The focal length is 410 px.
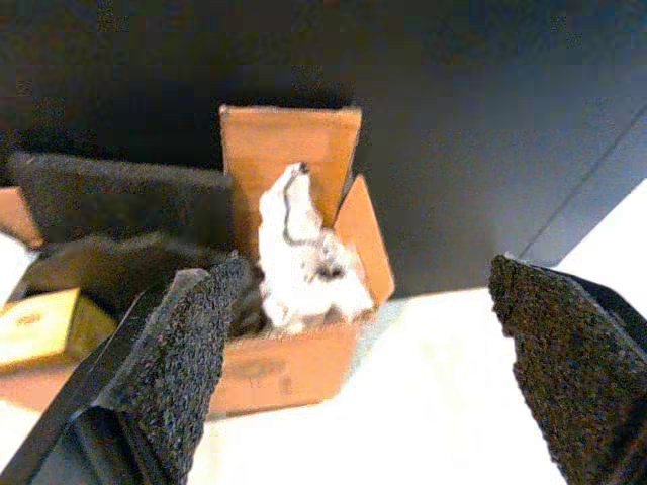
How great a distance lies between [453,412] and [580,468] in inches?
28.41

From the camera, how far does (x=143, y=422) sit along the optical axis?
63 millimetres

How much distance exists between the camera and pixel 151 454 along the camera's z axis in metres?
0.066

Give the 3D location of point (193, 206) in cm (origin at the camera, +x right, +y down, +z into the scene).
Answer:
(-15.1, -3.6, 47.3)

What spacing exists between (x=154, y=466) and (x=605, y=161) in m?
0.717

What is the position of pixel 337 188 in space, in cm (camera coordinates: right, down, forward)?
(1.6, -6.0, 50.3)

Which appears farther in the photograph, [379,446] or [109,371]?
[379,446]

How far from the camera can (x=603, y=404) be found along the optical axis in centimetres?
7.0

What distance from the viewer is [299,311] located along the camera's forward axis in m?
0.454

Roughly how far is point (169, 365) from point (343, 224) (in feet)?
1.518

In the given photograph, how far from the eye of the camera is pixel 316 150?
1.486ft

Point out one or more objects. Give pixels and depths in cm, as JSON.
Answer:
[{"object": "paper", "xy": [303, 263], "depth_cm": 46.4}]

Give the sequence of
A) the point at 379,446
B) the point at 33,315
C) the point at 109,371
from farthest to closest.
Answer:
the point at 379,446 > the point at 33,315 > the point at 109,371

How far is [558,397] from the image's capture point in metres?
0.082

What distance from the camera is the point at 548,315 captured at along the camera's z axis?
0.274ft

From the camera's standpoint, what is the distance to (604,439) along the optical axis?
70 mm

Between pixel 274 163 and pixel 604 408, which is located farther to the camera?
pixel 274 163

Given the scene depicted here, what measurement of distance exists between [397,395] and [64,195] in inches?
23.65
